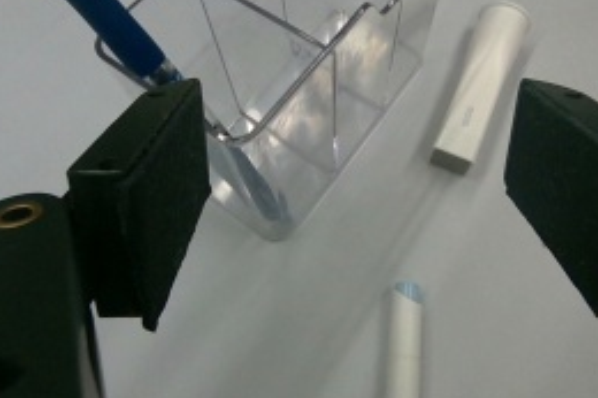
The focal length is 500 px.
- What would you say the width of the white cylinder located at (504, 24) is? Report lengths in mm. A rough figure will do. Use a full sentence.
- The width of the white cylinder located at (504, 24) is 19 mm.
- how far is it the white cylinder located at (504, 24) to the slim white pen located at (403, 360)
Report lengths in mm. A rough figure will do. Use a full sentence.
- The white cylinder located at (504, 24) and the slim white pen located at (403, 360) sit about 161 mm from each other.
